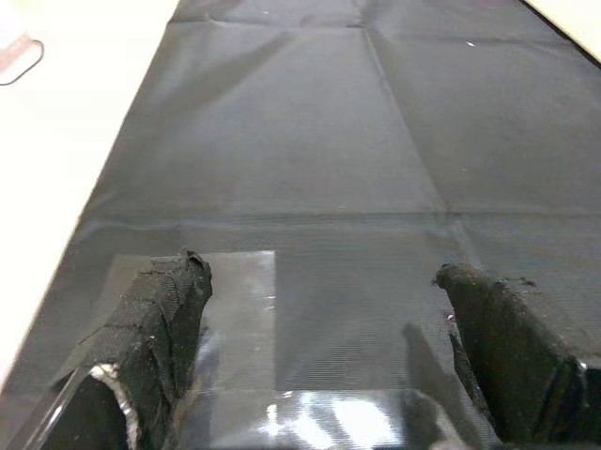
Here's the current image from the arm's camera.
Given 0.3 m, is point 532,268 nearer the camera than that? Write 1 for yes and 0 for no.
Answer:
1
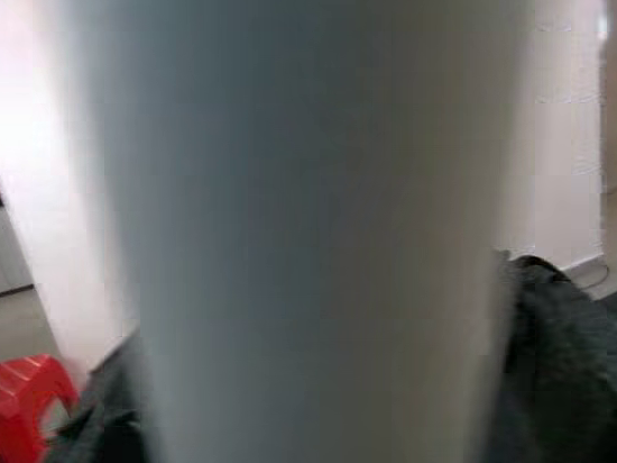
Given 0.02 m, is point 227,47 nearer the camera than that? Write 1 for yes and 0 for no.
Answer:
0
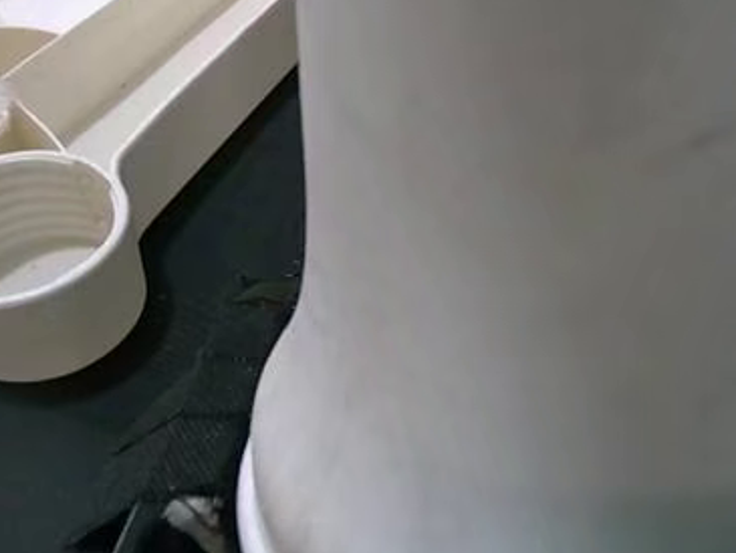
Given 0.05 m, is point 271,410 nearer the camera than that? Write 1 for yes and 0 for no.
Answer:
0
